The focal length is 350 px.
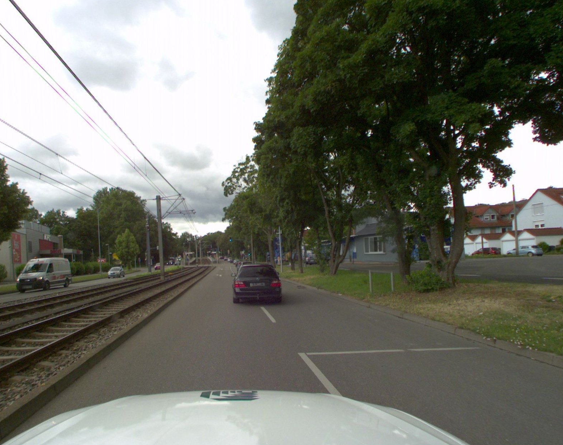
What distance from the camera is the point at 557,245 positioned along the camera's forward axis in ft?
186

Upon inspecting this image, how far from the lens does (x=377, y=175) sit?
44.9ft

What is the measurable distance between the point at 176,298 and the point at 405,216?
8.98m

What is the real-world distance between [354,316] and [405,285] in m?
4.48

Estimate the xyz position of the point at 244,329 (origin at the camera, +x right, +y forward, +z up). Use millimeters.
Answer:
(-856, 7651, -2374)

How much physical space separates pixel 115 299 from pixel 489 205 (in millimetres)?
84332

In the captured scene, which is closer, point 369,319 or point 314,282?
point 369,319

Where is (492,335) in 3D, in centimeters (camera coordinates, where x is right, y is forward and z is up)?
(355, 652, -194)

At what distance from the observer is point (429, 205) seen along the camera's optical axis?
11.2m

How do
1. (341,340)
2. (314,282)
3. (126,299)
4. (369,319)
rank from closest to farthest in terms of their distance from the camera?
(341,340) → (369,319) → (126,299) → (314,282)

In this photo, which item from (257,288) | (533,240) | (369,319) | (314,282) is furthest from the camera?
(533,240)

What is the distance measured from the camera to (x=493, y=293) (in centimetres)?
990

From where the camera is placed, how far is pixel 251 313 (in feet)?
32.9

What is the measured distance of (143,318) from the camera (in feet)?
26.6

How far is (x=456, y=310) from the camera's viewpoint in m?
8.69

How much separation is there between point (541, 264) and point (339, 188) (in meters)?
12.1

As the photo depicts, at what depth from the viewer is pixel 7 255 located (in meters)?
40.5

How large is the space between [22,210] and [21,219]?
3.44ft

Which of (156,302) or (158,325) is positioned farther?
(156,302)

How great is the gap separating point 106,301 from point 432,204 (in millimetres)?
11359

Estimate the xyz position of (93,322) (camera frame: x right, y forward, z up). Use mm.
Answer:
(-5036, 8468, -2616)

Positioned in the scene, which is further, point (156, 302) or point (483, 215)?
point (483, 215)

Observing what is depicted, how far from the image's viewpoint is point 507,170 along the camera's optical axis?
44.2 feet
